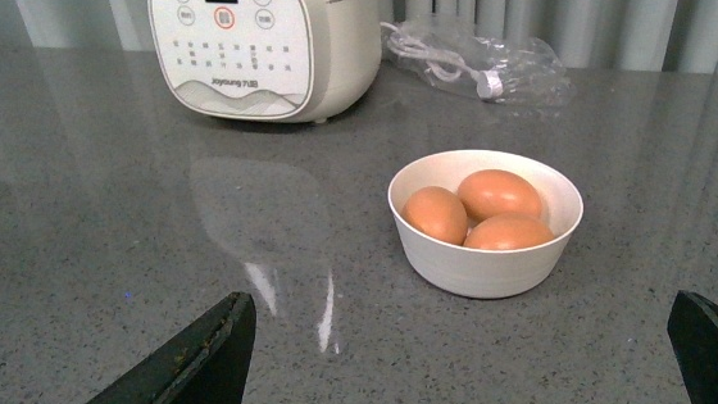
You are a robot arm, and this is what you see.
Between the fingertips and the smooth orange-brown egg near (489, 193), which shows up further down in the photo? the fingertips
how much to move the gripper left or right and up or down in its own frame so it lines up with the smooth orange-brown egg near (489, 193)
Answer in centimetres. right 4.2, down 9.8
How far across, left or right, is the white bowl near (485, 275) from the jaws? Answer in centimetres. right 3.2
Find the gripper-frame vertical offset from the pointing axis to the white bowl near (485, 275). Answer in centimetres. down 10.9
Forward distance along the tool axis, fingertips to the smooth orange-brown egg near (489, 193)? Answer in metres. 0.213
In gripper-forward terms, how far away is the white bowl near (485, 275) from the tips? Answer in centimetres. 14.3
